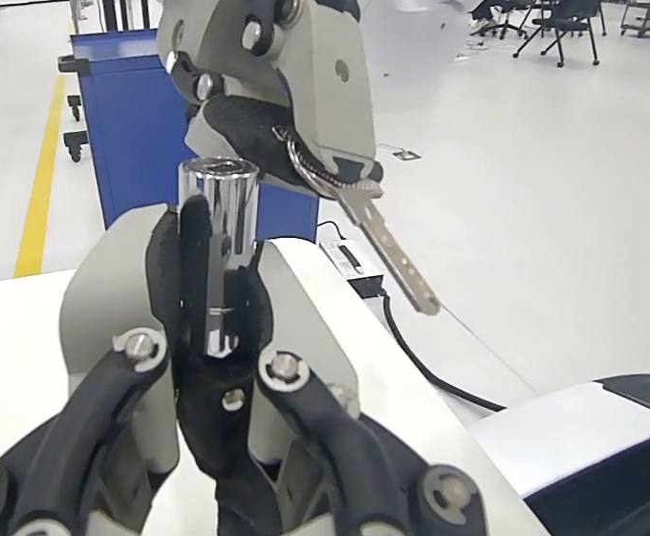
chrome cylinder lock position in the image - 217,200
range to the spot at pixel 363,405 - 18.0 inches.
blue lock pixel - Not found.
